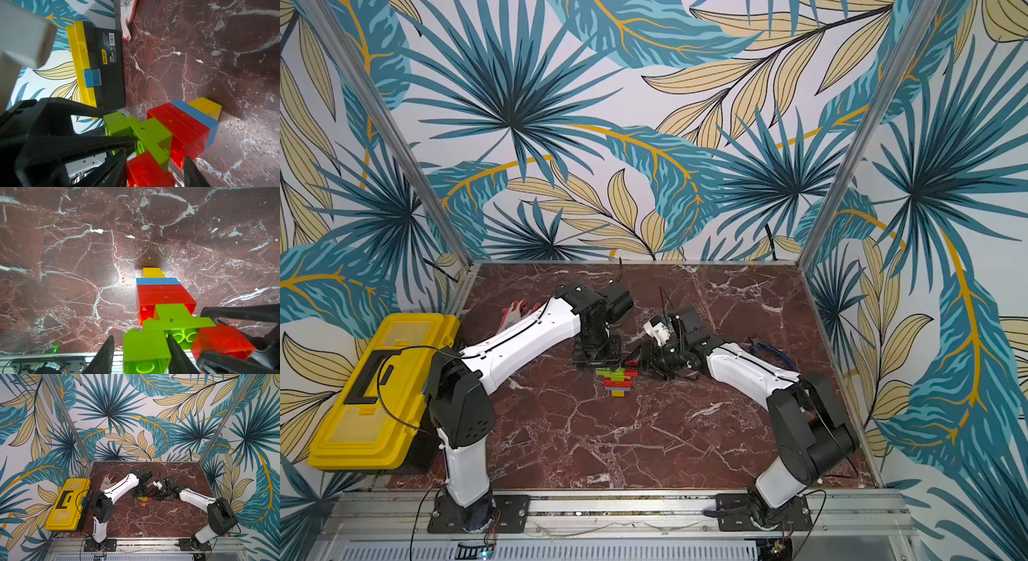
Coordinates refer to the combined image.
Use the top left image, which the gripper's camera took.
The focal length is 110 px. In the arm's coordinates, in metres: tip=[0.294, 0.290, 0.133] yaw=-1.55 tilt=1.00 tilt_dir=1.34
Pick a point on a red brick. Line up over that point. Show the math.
Red brick: at (149, 173)
Spot straight below the gripper: (178, 149)
Offset right in the picture ≈ 0.011 m (measured parallel to the ground, though from here the point appears left of the landing spot)
Offset up in the picture ≈ 0.007 m (measured parallel to the ground, though from here the point appears below the landing spot)
Picture right, in the arm's axes = (cos(yaw), sin(yaw)) = (cos(-1.55), sin(-1.55)) = (0.021, -1.000)
Picture up, in the arm's axes = (-sin(yaw), cos(yaw)) = (1.000, 0.021)
Move = offset right × picture right + offset up × picture up = 0.011 × (0.021, -1.000) + 0.007 × (1.000, 0.021) = (0.007, -0.011) m
Goal = tip + move = (0.294, 0.290) + (0.007, -0.011) = (0.301, 0.279) m
Distance to move = √(0.007² + (-0.011)²) = 0.013 m
Lined up to begin with (within 0.02 m)? 0.013 < 0.02, so yes
